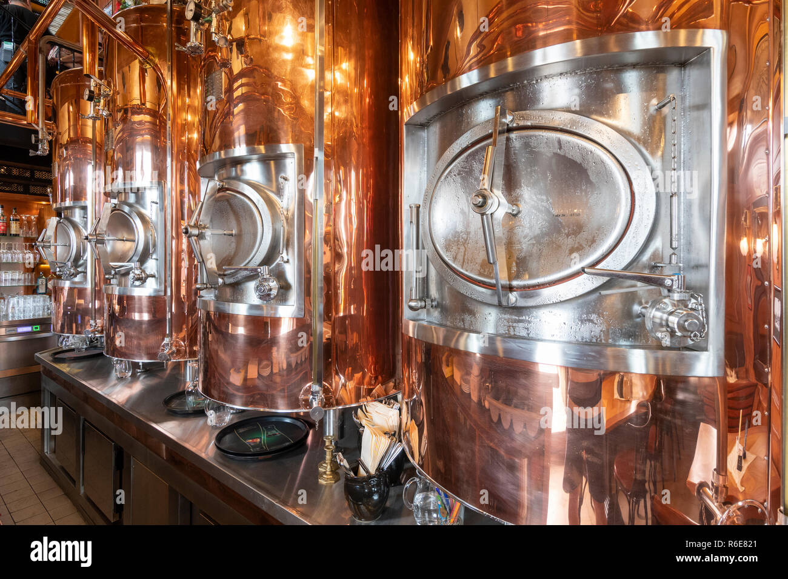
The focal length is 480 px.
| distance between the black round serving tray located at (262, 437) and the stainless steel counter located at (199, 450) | 0.24m |
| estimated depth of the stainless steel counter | 1.75m |
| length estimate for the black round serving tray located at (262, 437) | 0.38m |
